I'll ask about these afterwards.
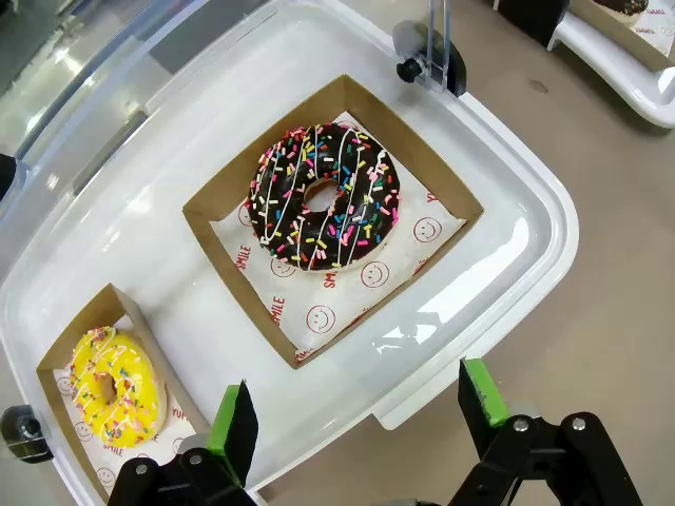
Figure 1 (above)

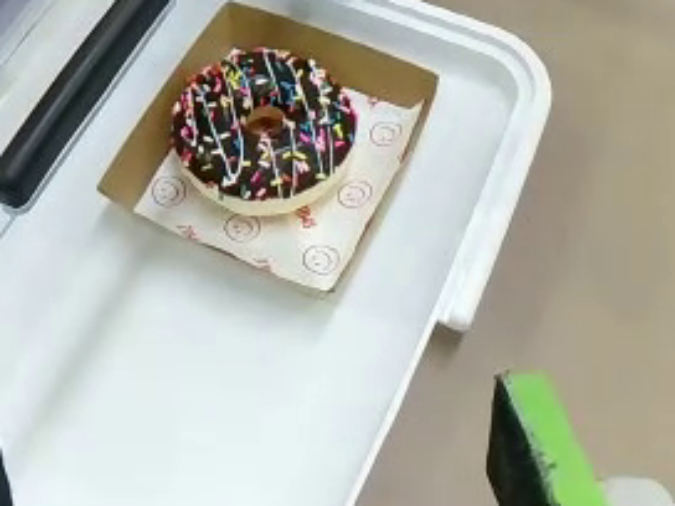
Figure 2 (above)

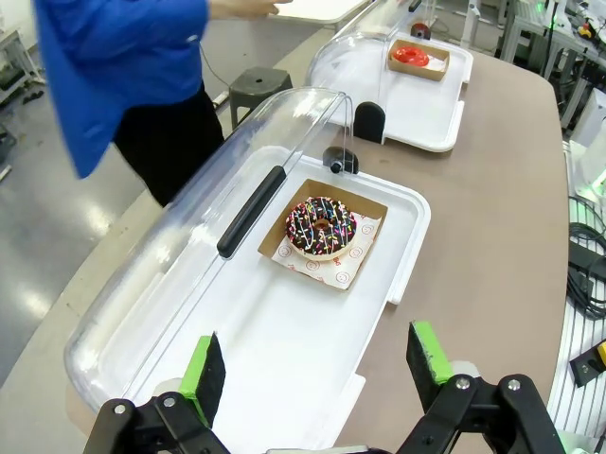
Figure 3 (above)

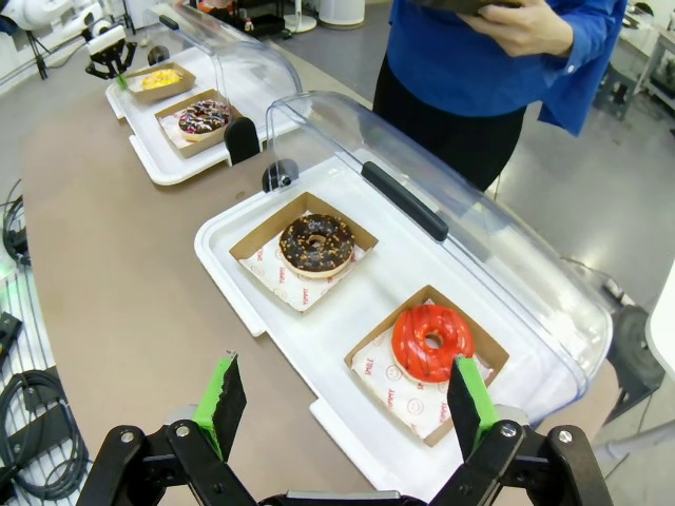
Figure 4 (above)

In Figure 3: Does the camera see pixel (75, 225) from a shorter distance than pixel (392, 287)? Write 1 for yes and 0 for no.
0
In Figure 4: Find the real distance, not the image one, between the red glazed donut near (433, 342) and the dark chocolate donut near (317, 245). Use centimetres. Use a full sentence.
In the real scene, the red glazed donut near (433, 342) and the dark chocolate donut near (317, 245) are separated by 18.6 centimeters, point to point.
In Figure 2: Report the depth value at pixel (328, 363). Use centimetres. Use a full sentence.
Relative to the camera, pixel (328, 363) sits at a depth of 42.7 centimeters.
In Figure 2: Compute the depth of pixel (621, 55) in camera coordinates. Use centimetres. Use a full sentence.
The distance between the camera and pixel (621, 55) comes out to 53.1 centimeters.
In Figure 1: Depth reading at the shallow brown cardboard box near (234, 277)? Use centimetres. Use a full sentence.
The distance between the camera and the shallow brown cardboard box near (234, 277) comes out to 23.5 centimeters.
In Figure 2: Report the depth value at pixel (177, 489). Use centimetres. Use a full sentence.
Judging by eye, pixel (177, 489) is 39.7 centimeters from the camera.
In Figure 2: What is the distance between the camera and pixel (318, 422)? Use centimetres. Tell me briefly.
Pixel (318, 422) appears at a camera distance of 41.3 centimeters.
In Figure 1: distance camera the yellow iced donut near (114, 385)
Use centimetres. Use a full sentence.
Relative to the camera, the yellow iced donut near (114, 385) sits at a depth of 24.2 centimeters.
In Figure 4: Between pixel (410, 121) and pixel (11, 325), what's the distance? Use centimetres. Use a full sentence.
Measured in 3D, the distance from pixel (410, 121) to pixel (11, 325) is 91.8 centimeters.
